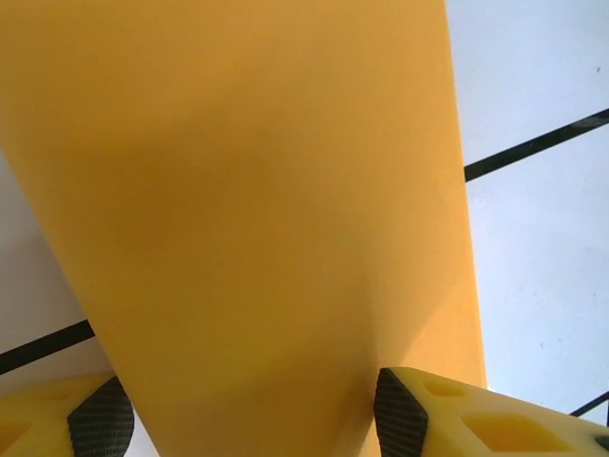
Find how much the strip at x=13, y=359 is above or below the end effector axis, per the wrist camera. Give it in millimetres. Format: JSON Count down as positive. Answer: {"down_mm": -14}
Could you work out how far sideways the hand has to go to line up with the strip at x=13, y=359 in millimetres? Format: JSON Use signs: + is left. Answer: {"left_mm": 43}
